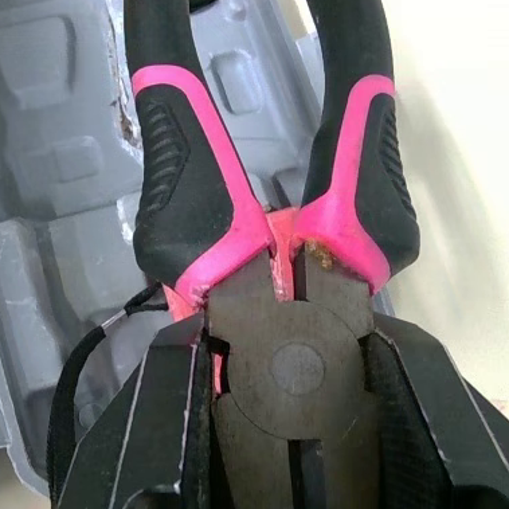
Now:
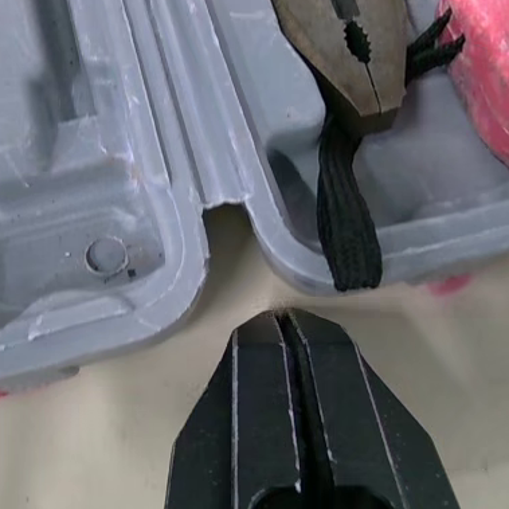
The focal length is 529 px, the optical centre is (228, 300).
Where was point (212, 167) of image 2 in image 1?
out of view
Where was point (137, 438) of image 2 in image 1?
out of view
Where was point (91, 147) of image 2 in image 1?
out of view
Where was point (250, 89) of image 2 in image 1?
[15, 362]
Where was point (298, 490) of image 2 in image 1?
on the gripper
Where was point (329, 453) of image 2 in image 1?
on the gripper
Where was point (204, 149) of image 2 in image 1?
out of view
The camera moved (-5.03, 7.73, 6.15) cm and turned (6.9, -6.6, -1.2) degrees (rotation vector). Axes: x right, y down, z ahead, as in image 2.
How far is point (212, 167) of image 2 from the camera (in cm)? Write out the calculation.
Match in image 1: out of view, so can't triangulate
Depth by eye ≈ 9.3 cm
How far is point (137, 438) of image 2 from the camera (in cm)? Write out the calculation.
Match in image 1: out of view, so can't triangulate
Depth by eye ≈ 10.2 cm
